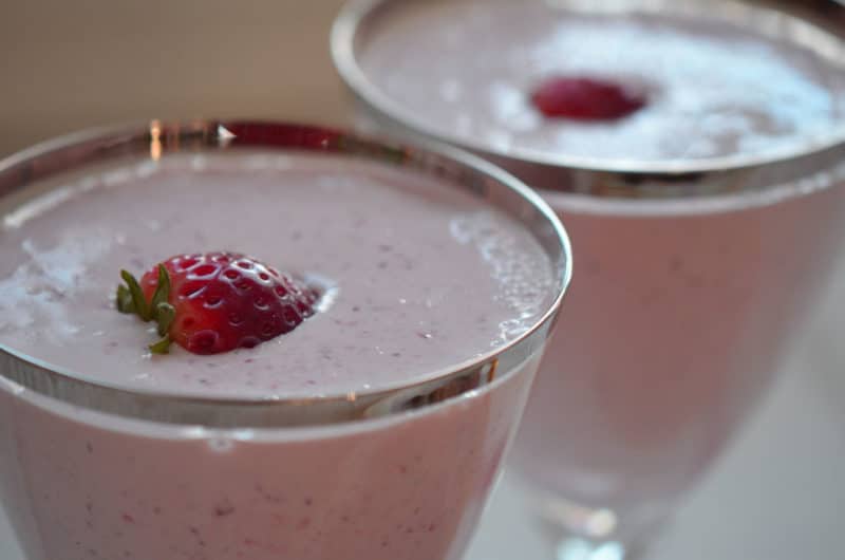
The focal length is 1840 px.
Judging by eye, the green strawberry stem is 251 millimetres from the camera.
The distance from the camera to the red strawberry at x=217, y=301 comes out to 248 millimetres.
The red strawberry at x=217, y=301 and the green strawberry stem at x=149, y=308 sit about 10 millimetres from each other.
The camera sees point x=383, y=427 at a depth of 235 millimetres.
